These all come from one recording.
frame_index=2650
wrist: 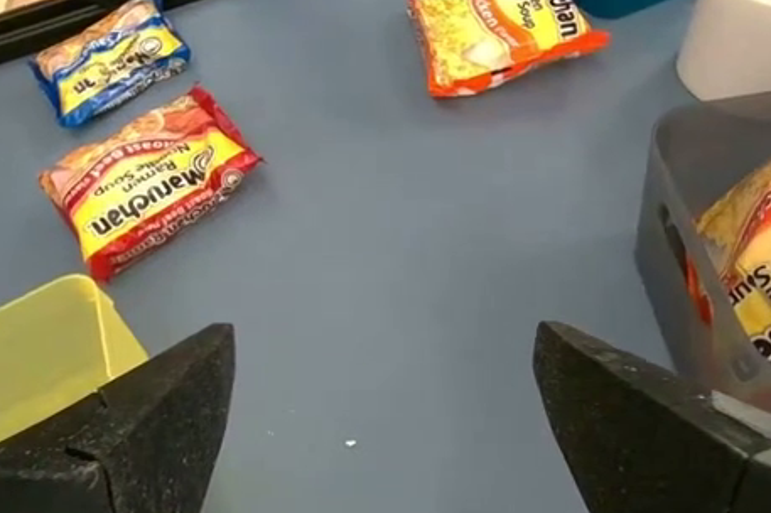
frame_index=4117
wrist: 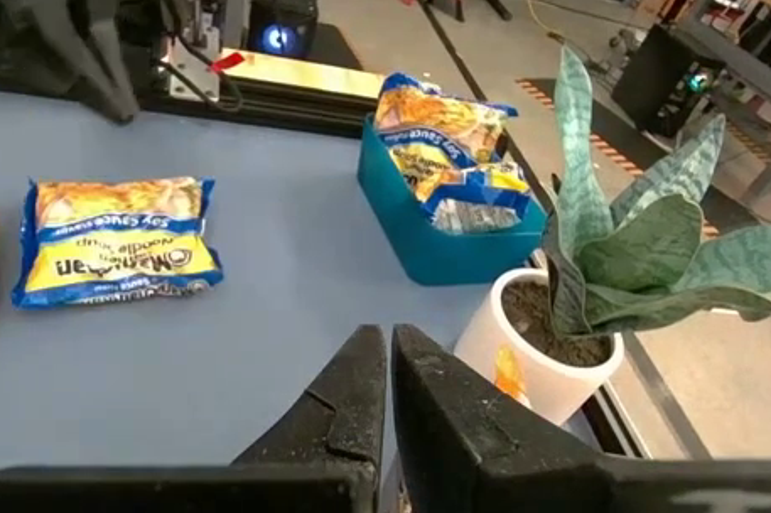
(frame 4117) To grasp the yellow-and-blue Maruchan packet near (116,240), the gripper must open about 0.12 meters.
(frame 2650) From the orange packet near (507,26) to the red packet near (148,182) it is 0.27 meters.
